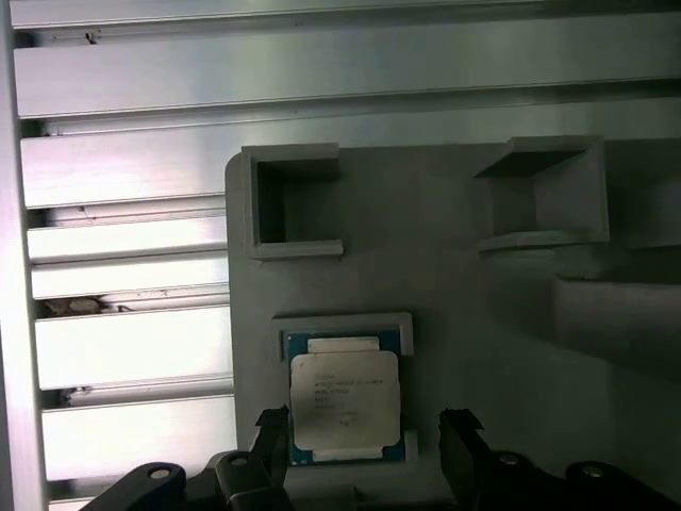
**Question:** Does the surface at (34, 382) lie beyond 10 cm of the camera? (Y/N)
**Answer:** Y.

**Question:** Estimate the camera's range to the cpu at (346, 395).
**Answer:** 16.6 cm.

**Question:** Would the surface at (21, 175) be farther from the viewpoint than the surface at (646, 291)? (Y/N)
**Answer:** Y.

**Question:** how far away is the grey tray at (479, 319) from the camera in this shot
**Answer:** 18.3 cm.

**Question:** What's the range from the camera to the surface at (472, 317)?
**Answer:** 18.3 cm.

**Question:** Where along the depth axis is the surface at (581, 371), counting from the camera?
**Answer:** 18.5 cm.

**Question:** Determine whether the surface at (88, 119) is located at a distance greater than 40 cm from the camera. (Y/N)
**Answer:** N.

